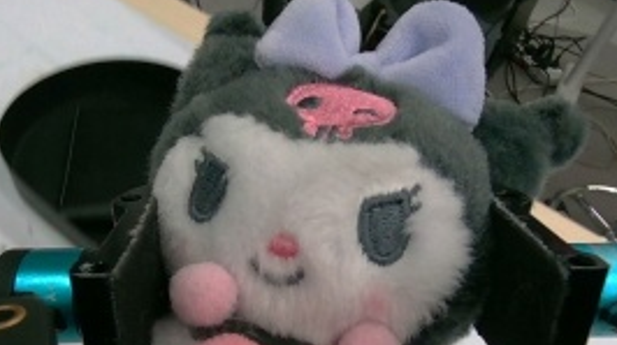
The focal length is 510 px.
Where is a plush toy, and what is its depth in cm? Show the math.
Location: (339, 151)
Edge pixels: (149, 204), (448, 342)
Apparent span = sqrt((448 - 149)**2 + (342 - 204)**2) = 329 px
Physical span ~ 6.3 cm
Distance = focal length * physical span / apparent span = 510 * 6.3 / 329 = 9.8 cm
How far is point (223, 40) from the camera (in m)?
0.119
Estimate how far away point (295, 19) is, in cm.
10.1
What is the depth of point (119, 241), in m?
0.083
